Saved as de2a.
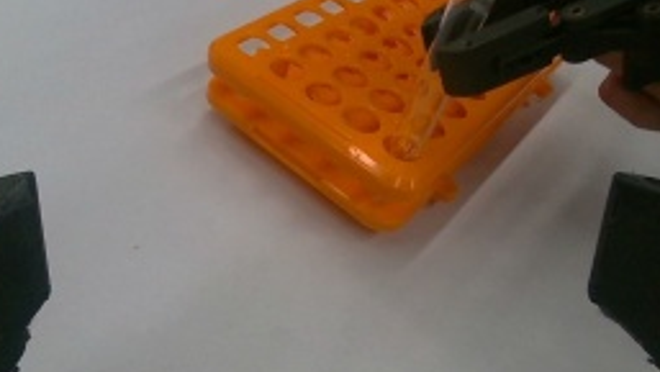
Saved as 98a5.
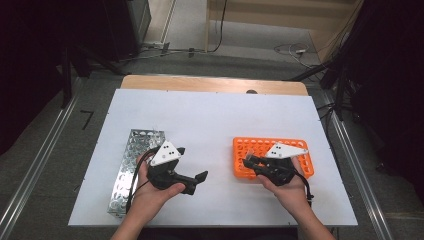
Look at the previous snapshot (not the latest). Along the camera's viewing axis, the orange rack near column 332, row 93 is 0.270 m out.
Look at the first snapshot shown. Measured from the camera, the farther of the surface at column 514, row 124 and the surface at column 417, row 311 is the surface at column 514, row 124.
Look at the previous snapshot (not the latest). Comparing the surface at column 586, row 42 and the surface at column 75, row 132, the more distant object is the surface at column 75, row 132.
